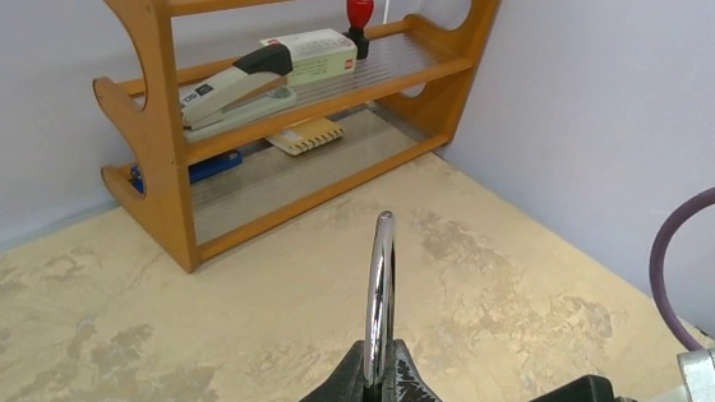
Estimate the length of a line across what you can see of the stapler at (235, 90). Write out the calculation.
Actual size: about 5.4 cm
Endpoints: (227, 68), (248, 121)
Apparent size = sqrt((248 - 227)^2 + (121 - 68)^2) = 57 px
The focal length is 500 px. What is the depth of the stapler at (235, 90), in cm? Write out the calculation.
Distance = focal length * actual size / apparent size = 500 * 5.4 / 57 = 47.4 cm
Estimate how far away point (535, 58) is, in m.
0.690
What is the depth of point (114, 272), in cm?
54.5
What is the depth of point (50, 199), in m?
0.582
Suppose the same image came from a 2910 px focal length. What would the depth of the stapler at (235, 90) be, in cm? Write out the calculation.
Distance = focal length * actual size / apparent size = 2910 * 5.4 / 57 = 275.7 cm
